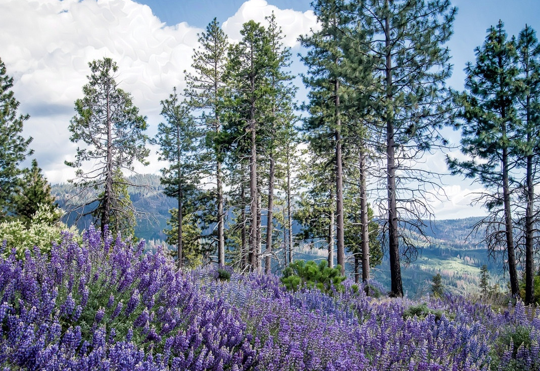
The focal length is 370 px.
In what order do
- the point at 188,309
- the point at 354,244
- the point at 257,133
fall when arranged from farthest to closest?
the point at 354,244, the point at 257,133, the point at 188,309

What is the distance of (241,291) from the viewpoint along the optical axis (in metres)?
5.64

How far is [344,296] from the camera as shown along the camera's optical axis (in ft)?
26.7

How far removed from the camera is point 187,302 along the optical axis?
435cm

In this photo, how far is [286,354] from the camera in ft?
13.1

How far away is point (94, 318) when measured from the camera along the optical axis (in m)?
3.58

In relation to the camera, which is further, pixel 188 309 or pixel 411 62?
pixel 411 62

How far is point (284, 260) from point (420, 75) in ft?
50.0

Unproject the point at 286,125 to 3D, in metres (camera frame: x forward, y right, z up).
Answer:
(22.83, 1.01, 3.69)

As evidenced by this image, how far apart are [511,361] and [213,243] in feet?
93.2

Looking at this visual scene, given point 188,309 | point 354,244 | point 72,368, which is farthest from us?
point 354,244

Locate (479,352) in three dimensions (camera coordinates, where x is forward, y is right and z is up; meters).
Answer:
(4.98, 2.88, -2.30)

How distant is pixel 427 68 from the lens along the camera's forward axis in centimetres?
1415

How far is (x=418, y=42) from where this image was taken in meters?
14.0

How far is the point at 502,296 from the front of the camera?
16311 millimetres

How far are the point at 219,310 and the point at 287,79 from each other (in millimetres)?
22461

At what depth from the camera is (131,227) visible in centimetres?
2294

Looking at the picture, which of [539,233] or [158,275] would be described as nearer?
[158,275]

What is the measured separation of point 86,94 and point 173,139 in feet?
28.3

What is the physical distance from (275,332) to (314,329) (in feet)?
1.61

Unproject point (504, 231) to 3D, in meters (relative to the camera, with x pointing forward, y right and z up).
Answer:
(16.63, 10.74, -2.09)

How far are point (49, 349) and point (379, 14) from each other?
1547cm
